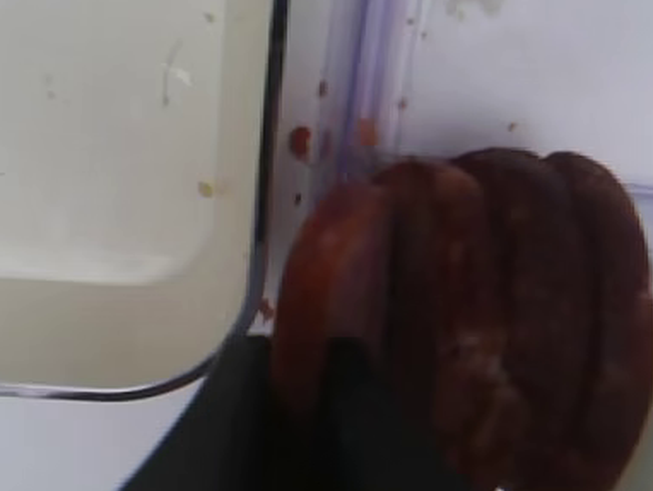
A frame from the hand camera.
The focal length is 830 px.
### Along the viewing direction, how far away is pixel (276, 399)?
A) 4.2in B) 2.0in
A

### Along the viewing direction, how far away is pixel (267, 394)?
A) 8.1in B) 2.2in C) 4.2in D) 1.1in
C

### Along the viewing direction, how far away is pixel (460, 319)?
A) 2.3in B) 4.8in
B

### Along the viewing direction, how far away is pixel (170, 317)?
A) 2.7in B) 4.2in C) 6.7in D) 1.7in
C

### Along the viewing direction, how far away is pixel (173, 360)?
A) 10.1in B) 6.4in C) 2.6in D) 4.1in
B

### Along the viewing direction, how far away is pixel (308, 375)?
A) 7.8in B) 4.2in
B

